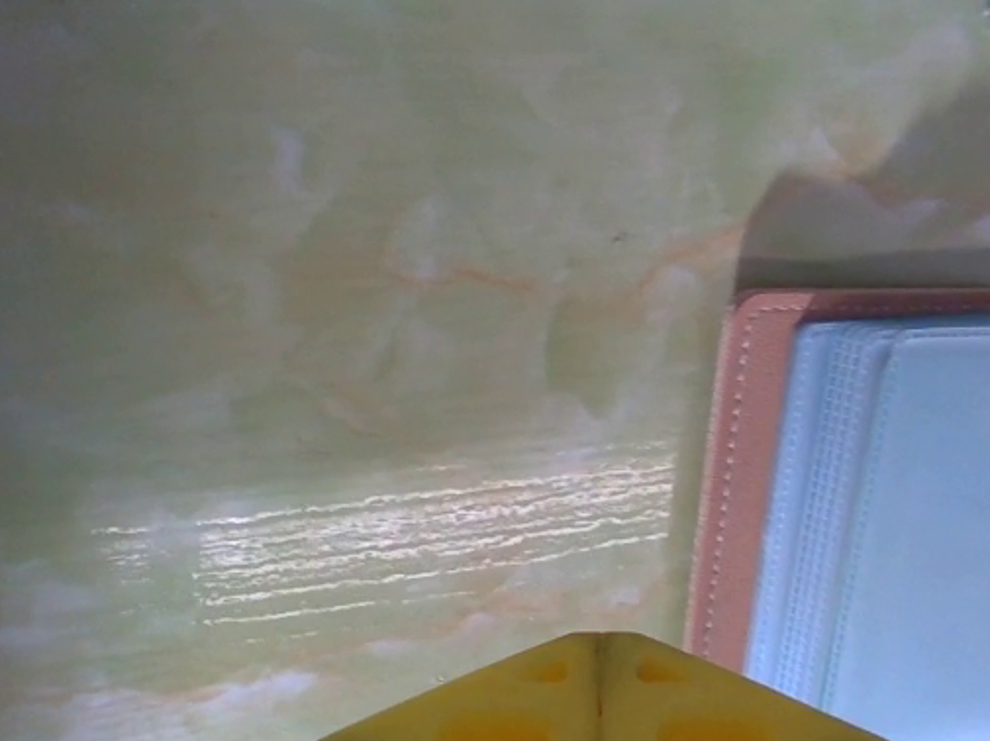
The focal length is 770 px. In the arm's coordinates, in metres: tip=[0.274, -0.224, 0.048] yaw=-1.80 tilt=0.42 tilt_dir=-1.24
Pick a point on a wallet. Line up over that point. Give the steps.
Wallet: at (959, 543)
Spot straight below the gripper: (525, 505)
Gap right in the image ≈ 0.080 m
Gap up in the image ≈ -0.014 m
Image right, in the arm's axes = (cos(yaw), sin(yaw)) = (cos(-1.80), sin(-1.80)) = (-0.227, -0.974)
Image up, in the arm's axes = (-sin(yaw), cos(yaw)) = (0.974, -0.227)
Move = gap right · image right + gap up · image up = 0.080 · (-0.227, -0.974) + (-0.014) · (0.974, -0.227) = (-0.032, -0.075) m
Goal = tip + move = (0.274, -0.224) + (-0.032, -0.075) = (0.242, -0.299) m
Distance to move = √((-0.032)² + (-0.075)²) = 0.082 m
Lined up before the move (within 0.02 m)? 0.082 ≥ 0.02, so no
